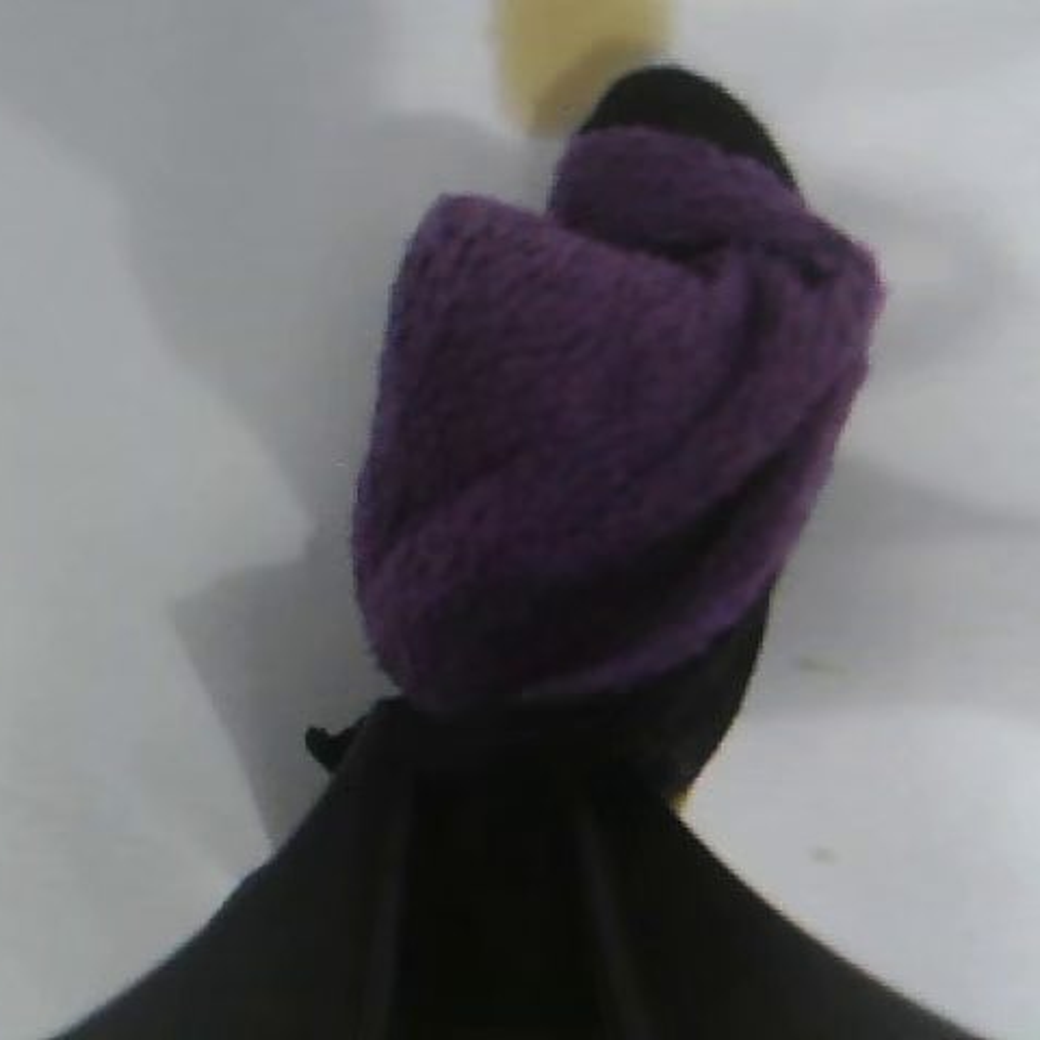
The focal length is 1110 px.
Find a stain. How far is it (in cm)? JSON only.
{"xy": [566, 48], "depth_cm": 12.2}
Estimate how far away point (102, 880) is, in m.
0.169
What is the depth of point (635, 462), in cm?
11.0
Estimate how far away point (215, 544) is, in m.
0.149
